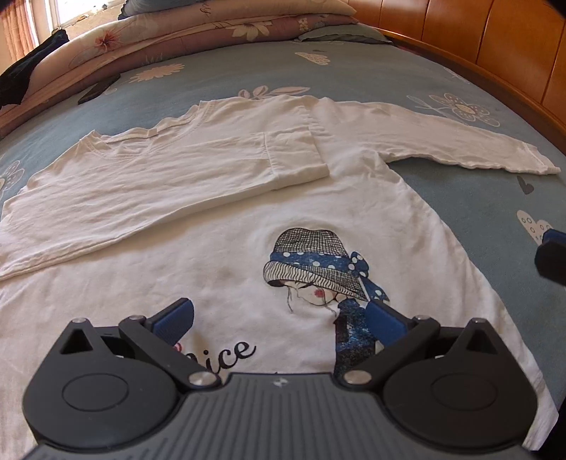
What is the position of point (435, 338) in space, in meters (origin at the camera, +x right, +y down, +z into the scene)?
(0.056, 0.036, 0.078)

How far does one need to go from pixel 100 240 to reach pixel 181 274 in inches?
3.45

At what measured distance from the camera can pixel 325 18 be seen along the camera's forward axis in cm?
73.0

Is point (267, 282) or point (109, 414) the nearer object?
point (109, 414)

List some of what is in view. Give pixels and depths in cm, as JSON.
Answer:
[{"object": "hat", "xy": [318, 269], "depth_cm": 17.3}, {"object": "dark phone", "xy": [99, 90], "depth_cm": 49.4}, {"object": "white long-sleeved shirt", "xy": [198, 255], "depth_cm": 18.3}]

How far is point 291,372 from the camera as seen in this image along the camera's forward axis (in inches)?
5.23

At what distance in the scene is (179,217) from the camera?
205mm

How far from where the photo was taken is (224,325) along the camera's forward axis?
0.496 feet

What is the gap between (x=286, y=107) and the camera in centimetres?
32.5

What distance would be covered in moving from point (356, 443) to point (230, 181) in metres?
0.22

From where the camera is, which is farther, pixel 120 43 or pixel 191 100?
pixel 120 43

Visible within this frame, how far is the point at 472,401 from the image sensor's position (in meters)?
0.04

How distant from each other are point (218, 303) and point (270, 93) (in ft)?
1.09

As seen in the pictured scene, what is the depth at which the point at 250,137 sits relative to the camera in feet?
0.91

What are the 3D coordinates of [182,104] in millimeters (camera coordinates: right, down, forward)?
(-156, -213, 362)

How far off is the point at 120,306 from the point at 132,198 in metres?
0.11

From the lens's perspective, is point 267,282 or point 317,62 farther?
point 317,62

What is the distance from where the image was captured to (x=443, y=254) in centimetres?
17.7
